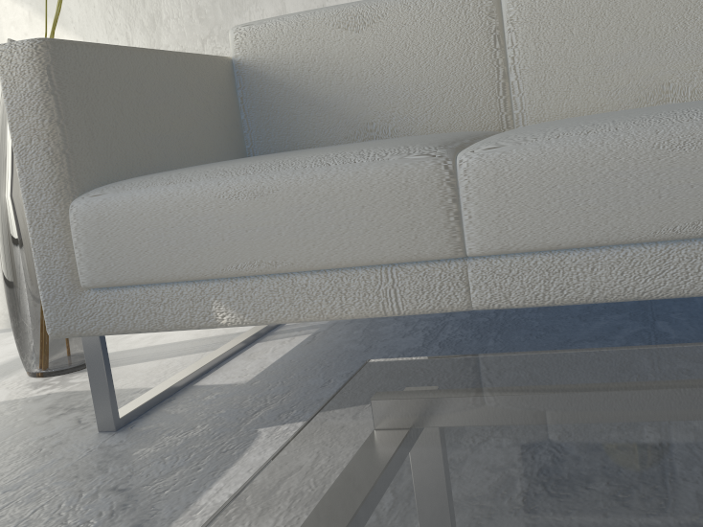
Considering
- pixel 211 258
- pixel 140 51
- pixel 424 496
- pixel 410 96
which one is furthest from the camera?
pixel 410 96

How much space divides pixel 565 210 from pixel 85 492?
27.2 inches

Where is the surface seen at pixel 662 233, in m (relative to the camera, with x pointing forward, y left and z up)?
(0.98, -0.37, 0.04)

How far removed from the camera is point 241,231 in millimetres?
1151

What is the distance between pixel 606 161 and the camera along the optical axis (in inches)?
38.9

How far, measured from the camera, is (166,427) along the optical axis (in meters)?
1.30

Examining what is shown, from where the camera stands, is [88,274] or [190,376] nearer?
[88,274]

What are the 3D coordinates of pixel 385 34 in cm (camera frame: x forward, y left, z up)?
(165, -7, 45)

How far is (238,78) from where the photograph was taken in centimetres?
177

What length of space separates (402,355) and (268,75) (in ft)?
2.13

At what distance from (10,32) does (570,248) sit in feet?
5.64

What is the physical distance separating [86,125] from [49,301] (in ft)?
0.88

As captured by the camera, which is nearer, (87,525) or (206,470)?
(87,525)

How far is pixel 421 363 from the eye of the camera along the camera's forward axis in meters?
0.75

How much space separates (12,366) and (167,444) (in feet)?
2.62

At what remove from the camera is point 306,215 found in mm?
1118

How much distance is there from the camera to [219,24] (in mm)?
2010

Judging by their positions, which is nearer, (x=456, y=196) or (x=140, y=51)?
(x=456, y=196)

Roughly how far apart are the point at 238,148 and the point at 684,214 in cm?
103

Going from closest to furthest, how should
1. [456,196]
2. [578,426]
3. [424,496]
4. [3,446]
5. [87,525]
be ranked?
1. [424,496]
2. [578,426]
3. [87,525]
4. [456,196]
5. [3,446]

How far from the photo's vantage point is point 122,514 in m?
1.00

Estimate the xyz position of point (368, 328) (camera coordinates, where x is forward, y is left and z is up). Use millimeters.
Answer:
(1760, -35, -133)

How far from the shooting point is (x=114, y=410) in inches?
51.7
